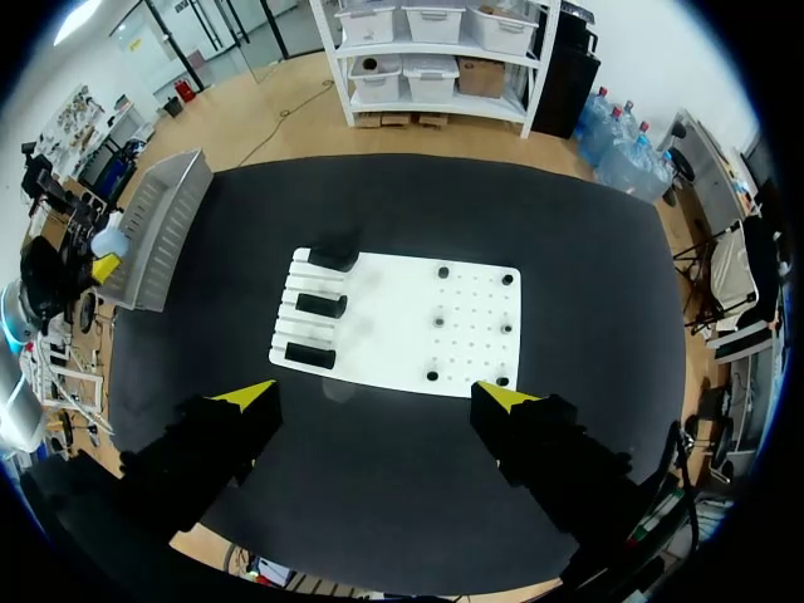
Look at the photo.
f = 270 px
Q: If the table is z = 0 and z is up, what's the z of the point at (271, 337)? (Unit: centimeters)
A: It's 0.0 centimeters up.
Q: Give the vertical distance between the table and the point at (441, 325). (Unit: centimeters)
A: It's 1.6 centimeters up.
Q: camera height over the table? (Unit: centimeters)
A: It's 30.2 centimeters up.
